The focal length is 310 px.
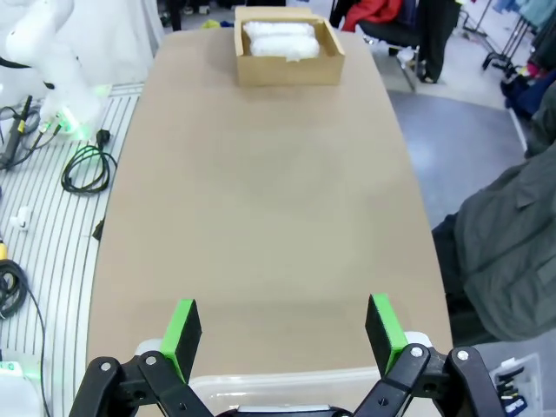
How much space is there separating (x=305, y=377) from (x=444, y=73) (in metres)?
2.848

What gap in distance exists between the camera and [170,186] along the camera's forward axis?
561 mm

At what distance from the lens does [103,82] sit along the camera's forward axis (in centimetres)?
184.0

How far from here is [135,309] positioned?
0.452 metres

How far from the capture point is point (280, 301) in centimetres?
47.5

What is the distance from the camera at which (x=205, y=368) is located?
0.420 meters

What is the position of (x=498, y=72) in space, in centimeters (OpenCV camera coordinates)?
(229.7, -148.7, 250.7)

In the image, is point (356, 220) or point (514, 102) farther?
point (514, 102)

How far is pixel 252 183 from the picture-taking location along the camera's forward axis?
0.572 metres

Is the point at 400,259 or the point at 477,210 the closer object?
the point at 400,259

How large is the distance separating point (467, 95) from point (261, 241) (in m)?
2.589

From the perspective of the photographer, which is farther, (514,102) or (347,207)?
(514,102)

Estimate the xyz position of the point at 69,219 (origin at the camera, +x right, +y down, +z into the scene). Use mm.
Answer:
(-510, 10, 660)

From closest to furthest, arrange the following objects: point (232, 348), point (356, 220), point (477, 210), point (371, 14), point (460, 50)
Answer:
1. point (232, 348)
2. point (356, 220)
3. point (477, 210)
4. point (371, 14)
5. point (460, 50)

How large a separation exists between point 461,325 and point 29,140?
4.543 ft

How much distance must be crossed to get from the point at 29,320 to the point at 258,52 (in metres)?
0.811

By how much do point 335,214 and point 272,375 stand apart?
1.002 feet

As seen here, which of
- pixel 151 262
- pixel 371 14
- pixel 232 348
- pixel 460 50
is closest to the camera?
pixel 232 348

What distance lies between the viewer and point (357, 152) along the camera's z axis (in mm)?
619

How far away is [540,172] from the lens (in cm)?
41.8

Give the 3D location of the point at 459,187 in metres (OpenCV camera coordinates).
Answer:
(1.133, -0.174, 1.765)

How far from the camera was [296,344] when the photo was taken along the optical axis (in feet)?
1.458

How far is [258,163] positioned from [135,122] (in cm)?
30.2
